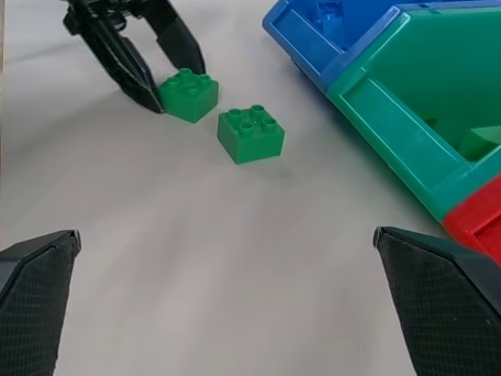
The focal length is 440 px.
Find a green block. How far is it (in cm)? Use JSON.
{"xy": [251, 134], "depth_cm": 25.9}
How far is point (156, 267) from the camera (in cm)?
20.6
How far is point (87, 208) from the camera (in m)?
0.233
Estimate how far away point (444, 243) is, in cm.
8.4
